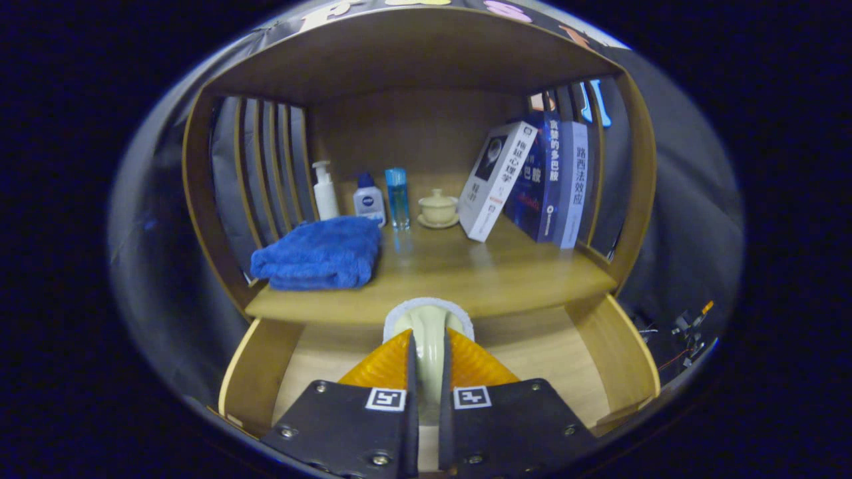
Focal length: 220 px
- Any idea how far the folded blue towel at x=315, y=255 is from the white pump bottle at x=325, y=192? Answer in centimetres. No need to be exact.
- They're about 23 cm apart.
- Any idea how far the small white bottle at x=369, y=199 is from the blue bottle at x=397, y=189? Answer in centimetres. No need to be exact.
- They're about 7 cm apart.
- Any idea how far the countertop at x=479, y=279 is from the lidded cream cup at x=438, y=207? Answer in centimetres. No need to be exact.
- They're about 19 cm apart.
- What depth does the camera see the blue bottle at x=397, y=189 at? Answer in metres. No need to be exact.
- Somewhere near 0.40 m.
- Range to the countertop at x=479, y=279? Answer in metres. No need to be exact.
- Looks like 0.28 m.
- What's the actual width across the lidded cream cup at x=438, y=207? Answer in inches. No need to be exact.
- Close to 3 in.
